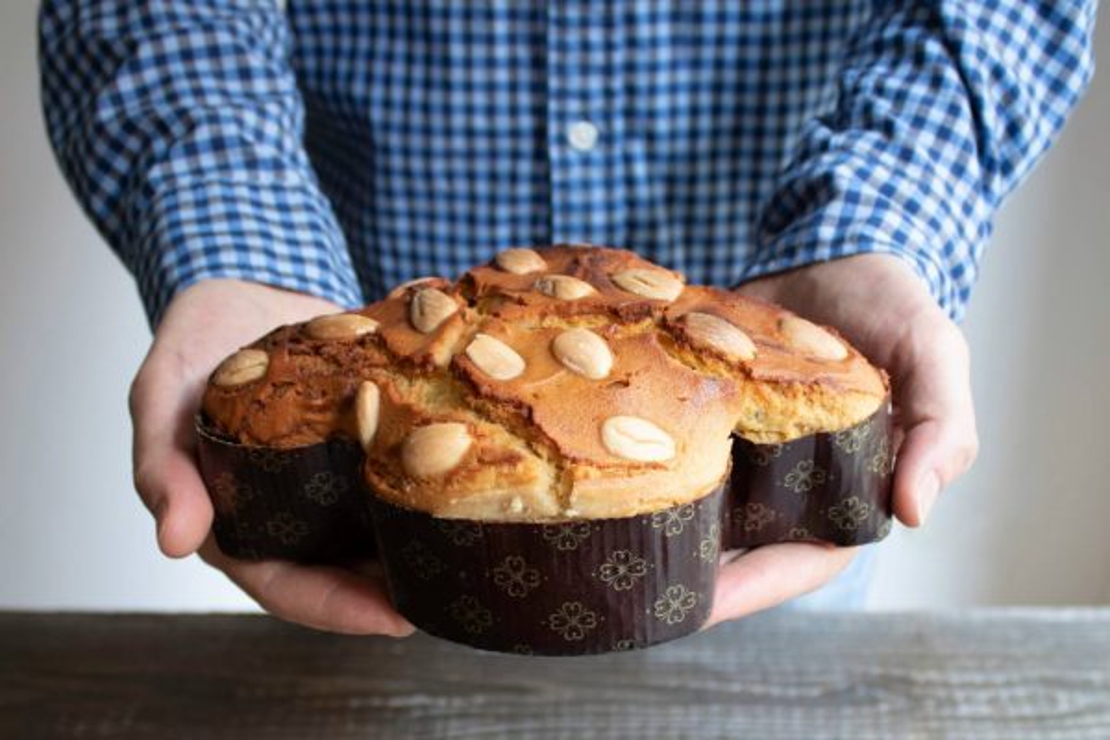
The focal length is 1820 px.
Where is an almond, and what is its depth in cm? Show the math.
Position in the image: (637, 439)
Edge pixels: (602, 428), (674, 452)
Span in pixels = sqrt((674 - 602)^2 + (452 - 428)^2) = 76 px
Physical span: about 2.2 cm
Distance from the camera = focal length * physical span / span in pixels = 1820 * 2.2 / 76 = 52.7 cm
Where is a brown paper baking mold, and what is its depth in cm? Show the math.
Position in the image: (555, 576)
Edge pixels: (389, 579), (715, 576)
Span in pixels = sqrt((715 - 389)^2 + (579 - 576)^2) = 326 px
Physical span: about 9.8 cm
Distance from the camera = focal length * physical span / span in pixels = 1820 * 9.8 / 326 = 54.7 cm
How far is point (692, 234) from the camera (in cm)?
80.3
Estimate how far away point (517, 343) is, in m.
0.571
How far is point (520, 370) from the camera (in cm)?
55.6
